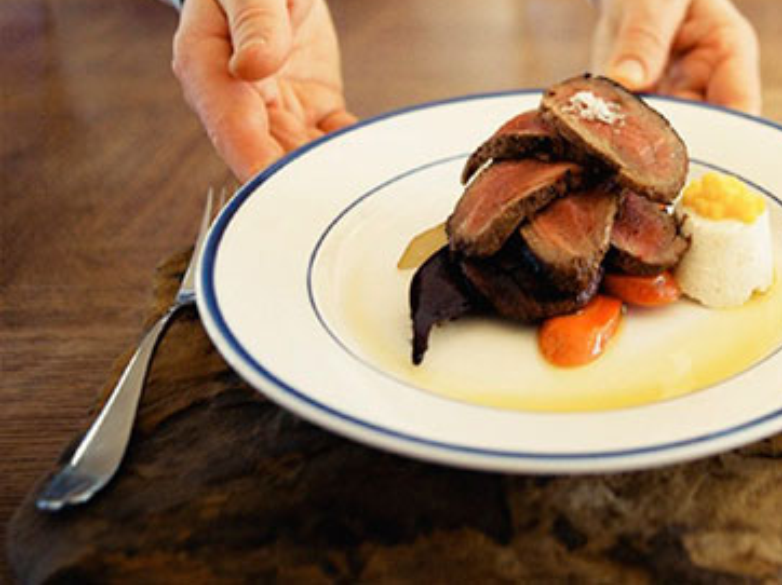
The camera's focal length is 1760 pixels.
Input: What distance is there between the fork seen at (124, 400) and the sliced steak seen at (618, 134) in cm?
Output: 21.9
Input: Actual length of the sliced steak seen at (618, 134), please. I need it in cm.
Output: 6.6
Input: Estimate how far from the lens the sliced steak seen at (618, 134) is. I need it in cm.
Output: 72.2
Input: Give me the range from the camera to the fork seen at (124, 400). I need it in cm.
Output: 64.8
